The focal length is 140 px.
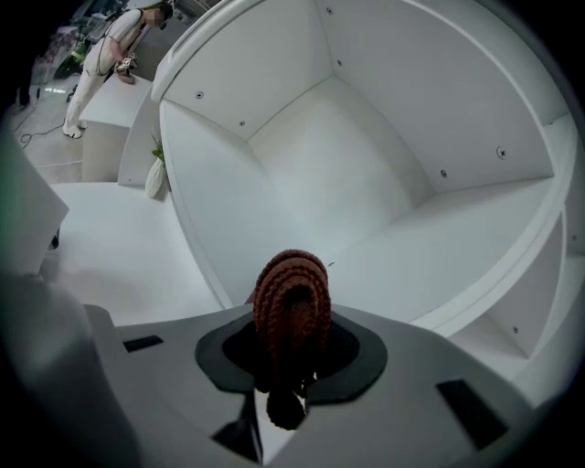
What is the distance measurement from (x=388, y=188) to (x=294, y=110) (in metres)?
0.288

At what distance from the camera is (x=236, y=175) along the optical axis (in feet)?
0.694

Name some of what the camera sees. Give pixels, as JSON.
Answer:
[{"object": "shelf board", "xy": [439, 237]}, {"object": "folded cloth", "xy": [293, 303]}]

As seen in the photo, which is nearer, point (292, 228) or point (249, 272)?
point (249, 272)

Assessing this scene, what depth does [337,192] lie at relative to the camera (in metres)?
0.281

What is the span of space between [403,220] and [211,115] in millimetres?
442

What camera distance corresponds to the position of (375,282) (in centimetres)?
12.8

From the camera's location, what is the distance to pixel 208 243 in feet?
0.384

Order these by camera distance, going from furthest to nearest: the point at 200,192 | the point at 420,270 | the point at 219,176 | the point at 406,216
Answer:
the point at 406,216 → the point at 219,176 → the point at 200,192 → the point at 420,270

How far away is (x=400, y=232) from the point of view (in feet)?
0.641

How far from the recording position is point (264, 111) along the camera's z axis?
0.264m

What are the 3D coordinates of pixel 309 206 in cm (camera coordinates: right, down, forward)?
(3.5, -6.0, 30.5)

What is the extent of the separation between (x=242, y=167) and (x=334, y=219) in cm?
21.5

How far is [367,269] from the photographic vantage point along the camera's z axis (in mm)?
164

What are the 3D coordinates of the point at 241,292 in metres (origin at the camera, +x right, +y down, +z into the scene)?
(-0.048, 0.056, 0.119)

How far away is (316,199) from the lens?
0.298 metres

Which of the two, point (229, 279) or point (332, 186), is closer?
point (229, 279)

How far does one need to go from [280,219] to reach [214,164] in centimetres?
14.9
